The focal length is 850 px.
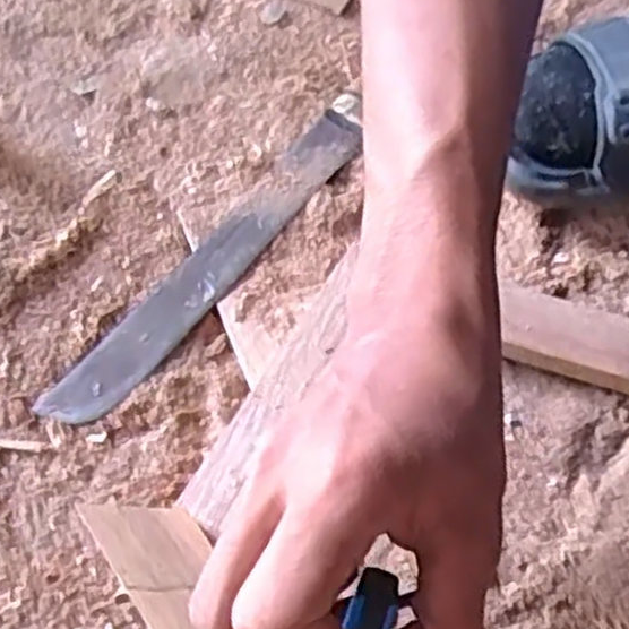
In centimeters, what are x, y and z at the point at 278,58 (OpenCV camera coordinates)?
(-2.3, -16.3, 54.0)

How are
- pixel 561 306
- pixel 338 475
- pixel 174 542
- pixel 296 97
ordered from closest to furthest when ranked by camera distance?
pixel 338 475 < pixel 174 542 < pixel 561 306 < pixel 296 97

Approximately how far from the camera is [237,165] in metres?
0.477

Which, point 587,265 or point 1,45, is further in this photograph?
point 1,45

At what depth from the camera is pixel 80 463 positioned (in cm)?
37.9

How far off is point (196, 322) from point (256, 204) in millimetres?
80

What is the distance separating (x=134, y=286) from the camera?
17.28 inches

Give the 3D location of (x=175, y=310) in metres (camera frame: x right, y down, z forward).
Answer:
(-0.070, -0.002, 0.426)

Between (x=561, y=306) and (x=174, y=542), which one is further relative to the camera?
(x=561, y=306)

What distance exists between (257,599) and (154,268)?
0.253m

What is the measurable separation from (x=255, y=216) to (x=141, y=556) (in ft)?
0.653

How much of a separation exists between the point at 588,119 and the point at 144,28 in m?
0.284

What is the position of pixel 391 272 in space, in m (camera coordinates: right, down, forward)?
(0.026, -0.015, 0.296)

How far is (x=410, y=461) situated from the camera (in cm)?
24.7

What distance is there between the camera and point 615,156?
1.495ft

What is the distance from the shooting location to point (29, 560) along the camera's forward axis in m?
0.350

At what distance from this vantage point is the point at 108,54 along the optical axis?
0.539 m

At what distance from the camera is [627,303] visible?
1.454ft

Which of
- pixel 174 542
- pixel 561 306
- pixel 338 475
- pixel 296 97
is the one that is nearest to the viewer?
pixel 338 475

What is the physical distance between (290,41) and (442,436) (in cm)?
36.2

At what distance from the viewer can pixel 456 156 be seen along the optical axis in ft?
0.966

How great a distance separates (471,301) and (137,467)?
0.176m
